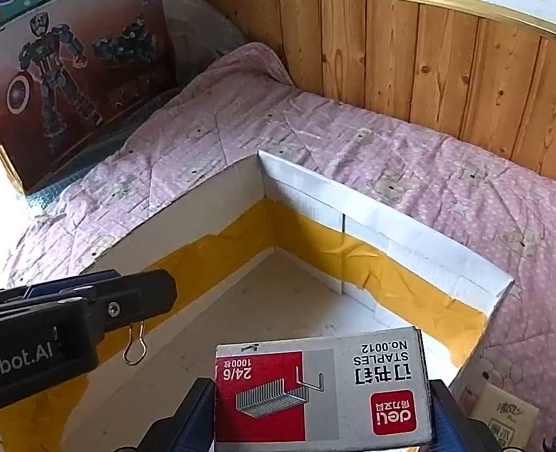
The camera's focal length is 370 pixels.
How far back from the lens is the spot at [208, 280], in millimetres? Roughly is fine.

322 millimeters.

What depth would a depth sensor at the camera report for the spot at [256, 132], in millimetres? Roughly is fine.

582 millimeters.

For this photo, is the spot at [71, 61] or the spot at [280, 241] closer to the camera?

The spot at [280, 241].

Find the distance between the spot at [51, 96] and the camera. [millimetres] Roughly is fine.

565 millimeters.

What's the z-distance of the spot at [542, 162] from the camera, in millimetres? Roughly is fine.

436 millimeters.

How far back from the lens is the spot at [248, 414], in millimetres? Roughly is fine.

100 millimeters.

